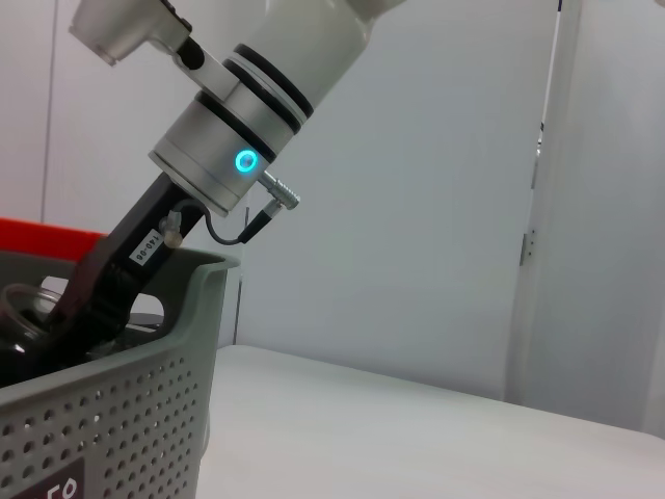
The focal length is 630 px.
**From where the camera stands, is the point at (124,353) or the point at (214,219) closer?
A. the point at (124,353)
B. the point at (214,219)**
A. the point at (124,353)

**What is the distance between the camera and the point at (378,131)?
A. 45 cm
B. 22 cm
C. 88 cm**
C. 88 cm

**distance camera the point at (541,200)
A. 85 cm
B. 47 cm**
A. 85 cm

